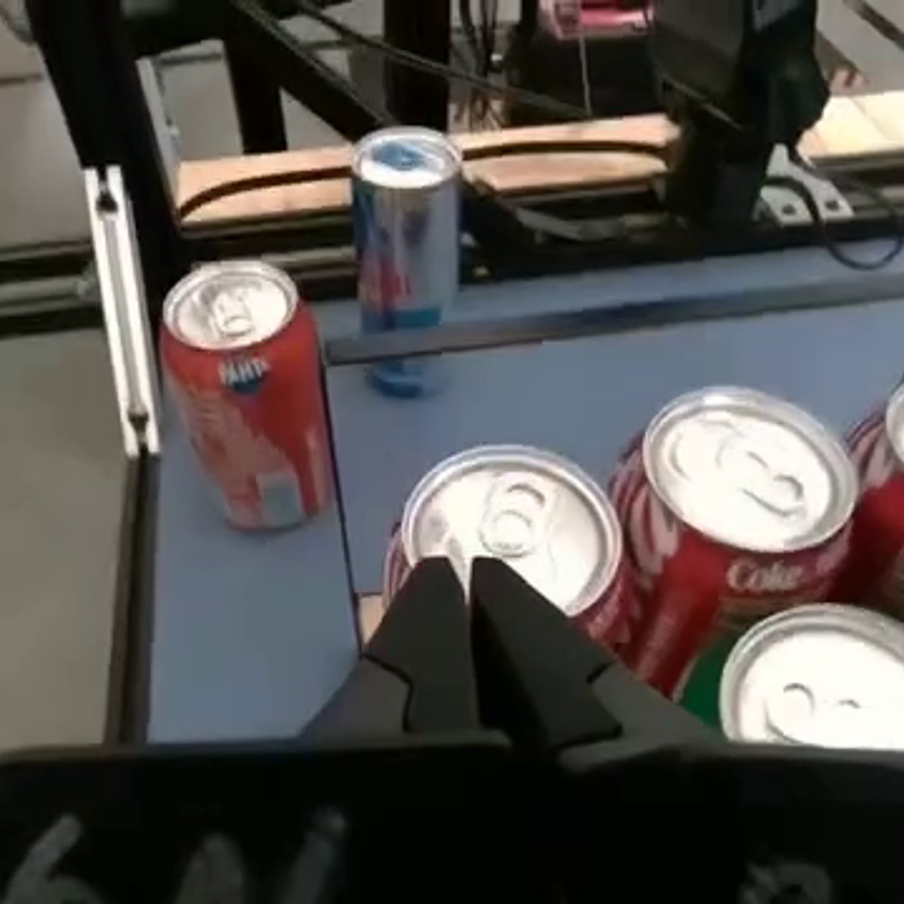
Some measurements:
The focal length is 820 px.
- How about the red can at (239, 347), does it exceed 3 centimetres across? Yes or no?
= Yes
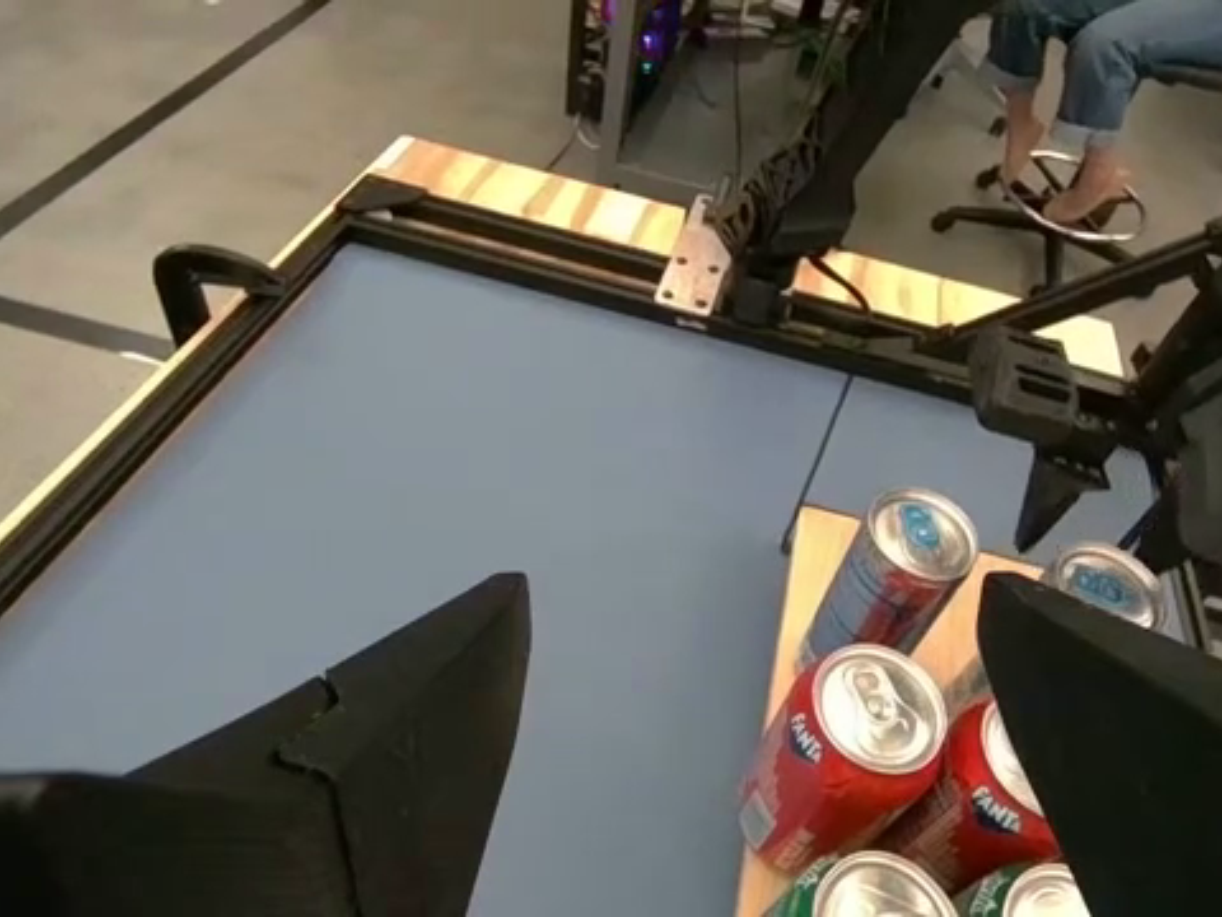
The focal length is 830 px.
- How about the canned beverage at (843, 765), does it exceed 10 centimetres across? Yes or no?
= No
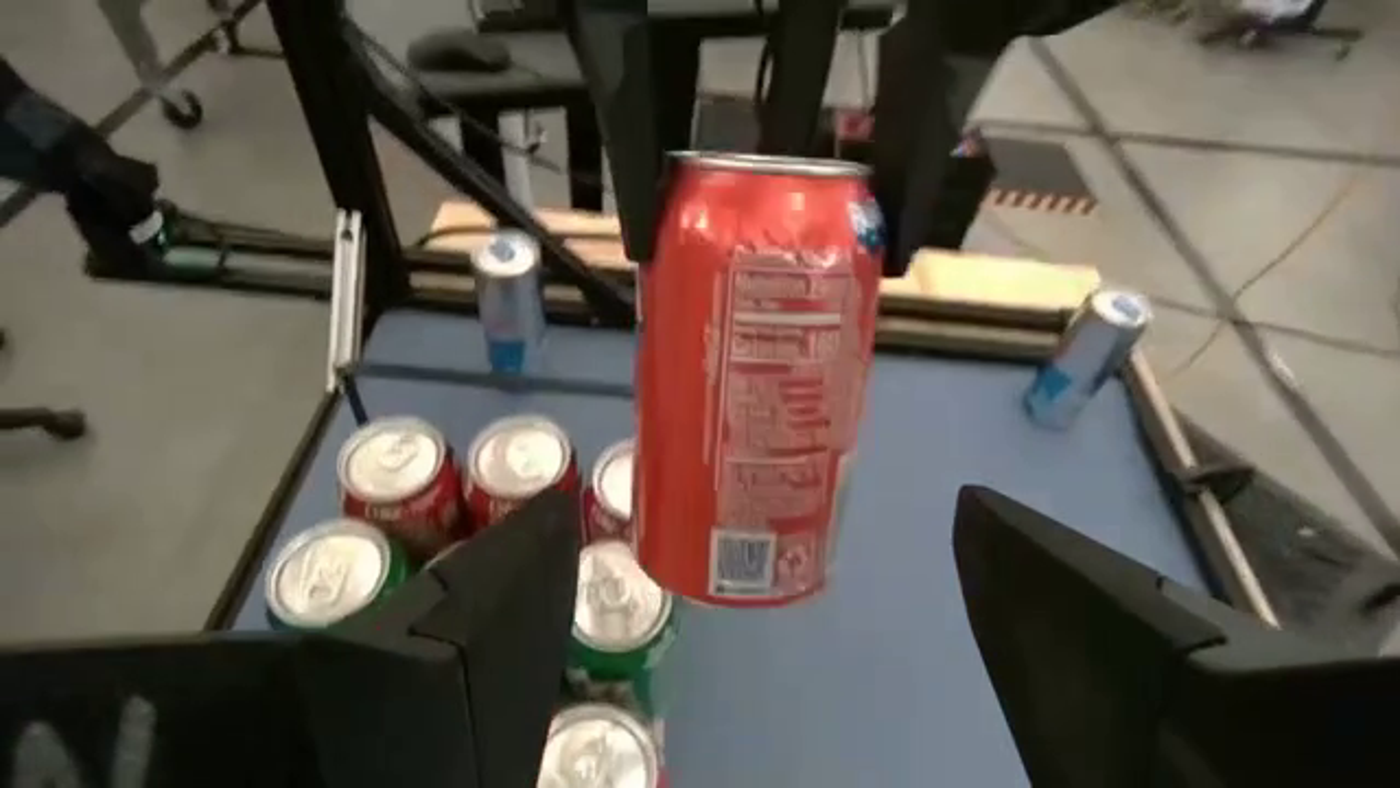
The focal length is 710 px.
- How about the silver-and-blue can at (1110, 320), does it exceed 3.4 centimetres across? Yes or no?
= Yes
